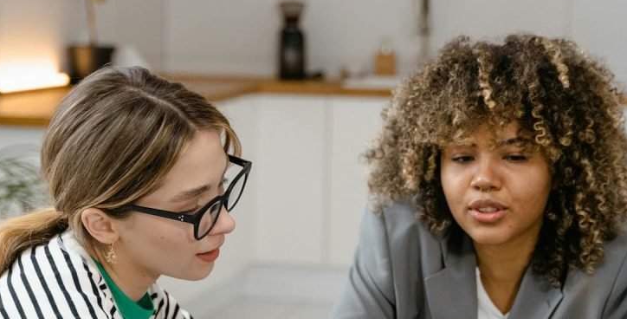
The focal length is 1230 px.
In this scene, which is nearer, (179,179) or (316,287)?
(179,179)

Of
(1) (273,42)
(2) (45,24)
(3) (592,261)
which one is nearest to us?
(3) (592,261)

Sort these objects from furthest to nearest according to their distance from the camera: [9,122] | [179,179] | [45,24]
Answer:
[45,24], [9,122], [179,179]

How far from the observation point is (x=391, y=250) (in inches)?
67.2

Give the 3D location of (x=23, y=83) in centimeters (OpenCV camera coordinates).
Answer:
(-99, -26, 421)

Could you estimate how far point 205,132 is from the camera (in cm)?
127

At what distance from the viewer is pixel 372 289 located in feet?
5.61

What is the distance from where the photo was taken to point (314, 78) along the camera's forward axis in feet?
16.8

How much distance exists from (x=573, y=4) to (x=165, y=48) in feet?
5.83

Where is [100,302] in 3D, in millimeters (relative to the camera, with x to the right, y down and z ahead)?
(-209, 140, 1206)

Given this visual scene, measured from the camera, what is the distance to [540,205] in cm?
165

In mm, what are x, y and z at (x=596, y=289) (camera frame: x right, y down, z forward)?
(368, 170, 1614)

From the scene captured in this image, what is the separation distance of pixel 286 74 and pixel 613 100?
346 cm

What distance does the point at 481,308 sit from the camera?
172 centimetres

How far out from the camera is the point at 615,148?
167cm

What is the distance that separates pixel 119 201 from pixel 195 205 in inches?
3.1

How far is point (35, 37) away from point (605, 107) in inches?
117

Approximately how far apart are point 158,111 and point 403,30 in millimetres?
4053

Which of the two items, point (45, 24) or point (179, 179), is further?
point (45, 24)

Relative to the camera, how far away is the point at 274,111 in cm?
473

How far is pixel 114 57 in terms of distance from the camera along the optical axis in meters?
4.60

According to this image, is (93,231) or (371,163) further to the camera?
(371,163)

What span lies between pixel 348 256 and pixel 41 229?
11.7 ft
